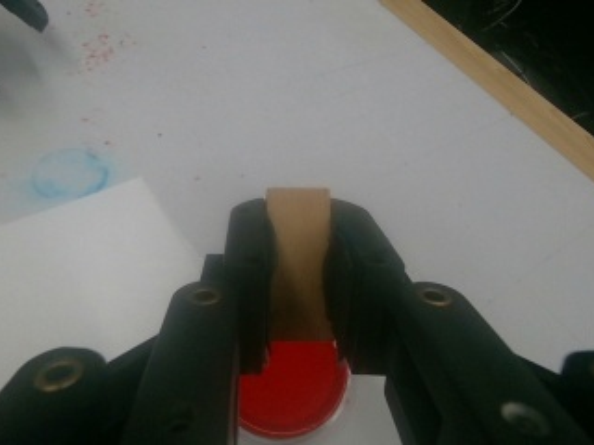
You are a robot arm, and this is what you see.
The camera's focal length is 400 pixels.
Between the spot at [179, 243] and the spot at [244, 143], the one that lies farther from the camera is the spot at [244, 143].
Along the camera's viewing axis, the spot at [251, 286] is 7.8 cm out.
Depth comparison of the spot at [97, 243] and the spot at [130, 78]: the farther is the spot at [130, 78].
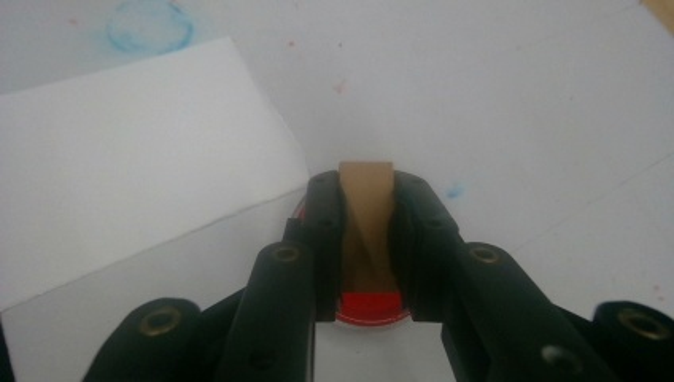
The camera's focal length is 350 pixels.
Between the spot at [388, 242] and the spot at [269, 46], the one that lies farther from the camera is the spot at [269, 46].
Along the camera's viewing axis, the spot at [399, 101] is 22.4 cm out.
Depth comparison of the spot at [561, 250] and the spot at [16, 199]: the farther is the spot at [561, 250].
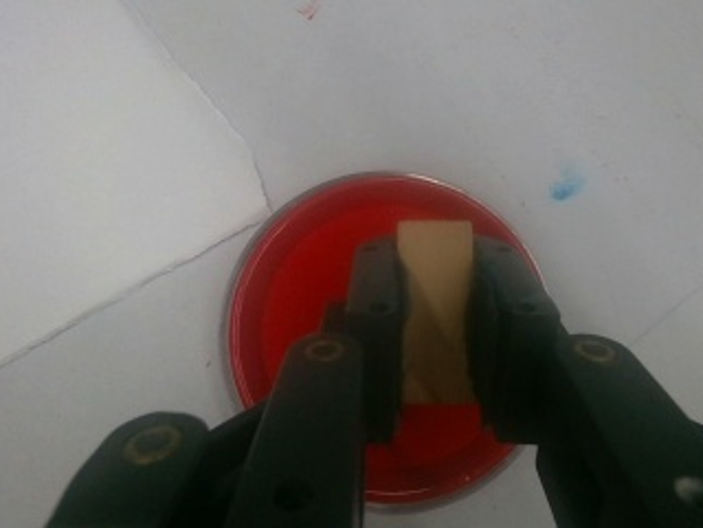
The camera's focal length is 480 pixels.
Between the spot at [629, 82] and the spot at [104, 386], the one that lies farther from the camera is the spot at [629, 82].
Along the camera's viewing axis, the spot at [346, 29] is 14.9 cm out.
